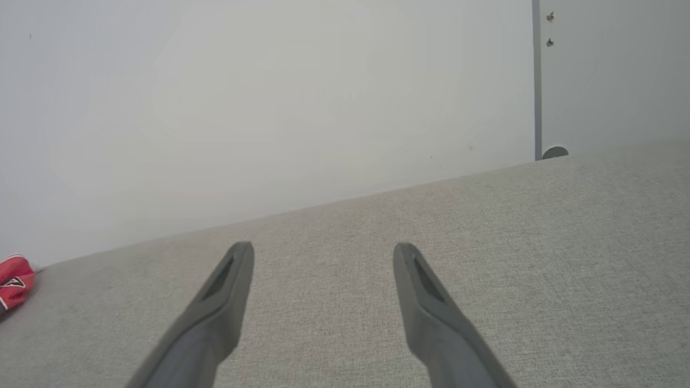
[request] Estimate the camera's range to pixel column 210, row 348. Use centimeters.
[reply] about 7.1 cm
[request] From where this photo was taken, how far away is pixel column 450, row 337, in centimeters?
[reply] about 7.3 cm
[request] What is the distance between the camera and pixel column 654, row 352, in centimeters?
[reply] about 18.6 cm
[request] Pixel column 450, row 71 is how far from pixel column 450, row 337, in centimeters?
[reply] about 54.6 cm
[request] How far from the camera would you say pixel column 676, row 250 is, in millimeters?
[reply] about 243 mm
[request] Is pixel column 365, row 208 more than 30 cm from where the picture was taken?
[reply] yep
